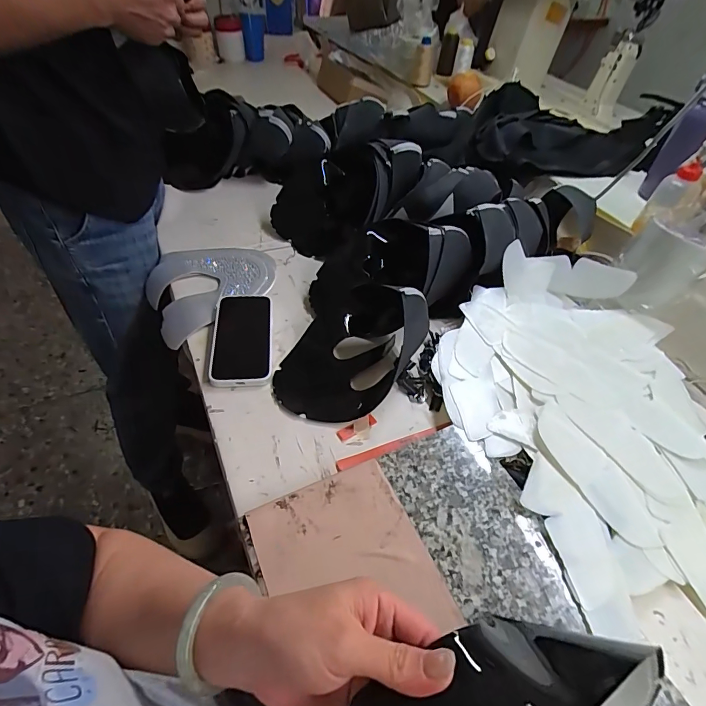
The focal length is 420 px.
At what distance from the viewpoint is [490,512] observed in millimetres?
427

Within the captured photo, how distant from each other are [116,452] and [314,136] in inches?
41.61

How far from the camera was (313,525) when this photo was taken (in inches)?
16.06

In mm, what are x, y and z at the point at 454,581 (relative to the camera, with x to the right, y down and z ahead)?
(93, 209, 381)

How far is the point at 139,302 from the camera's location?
0.717m

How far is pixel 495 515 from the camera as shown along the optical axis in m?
0.425

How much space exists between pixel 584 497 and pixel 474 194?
0.529m

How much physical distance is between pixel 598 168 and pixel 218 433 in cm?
91.4

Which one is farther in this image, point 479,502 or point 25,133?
point 25,133

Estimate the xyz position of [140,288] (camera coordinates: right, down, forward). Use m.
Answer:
(-0.365, -0.111, 0.714)

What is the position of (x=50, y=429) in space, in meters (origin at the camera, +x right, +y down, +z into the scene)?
(-0.931, 0.237, 1.280)

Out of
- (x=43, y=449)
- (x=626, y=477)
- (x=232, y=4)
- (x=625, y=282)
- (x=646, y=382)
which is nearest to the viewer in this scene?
(x=626, y=477)

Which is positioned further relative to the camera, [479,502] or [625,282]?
[625,282]

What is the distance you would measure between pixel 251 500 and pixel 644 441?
0.457m

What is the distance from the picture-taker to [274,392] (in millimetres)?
549

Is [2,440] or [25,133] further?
[2,440]

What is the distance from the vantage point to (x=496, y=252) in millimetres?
615

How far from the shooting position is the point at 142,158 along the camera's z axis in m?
0.620

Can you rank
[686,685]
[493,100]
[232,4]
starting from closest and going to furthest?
[686,685] → [493,100] → [232,4]

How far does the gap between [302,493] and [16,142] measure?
547mm

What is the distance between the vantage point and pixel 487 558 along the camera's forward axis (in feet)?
1.302

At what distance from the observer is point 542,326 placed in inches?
23.68

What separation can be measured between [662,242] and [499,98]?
499mm
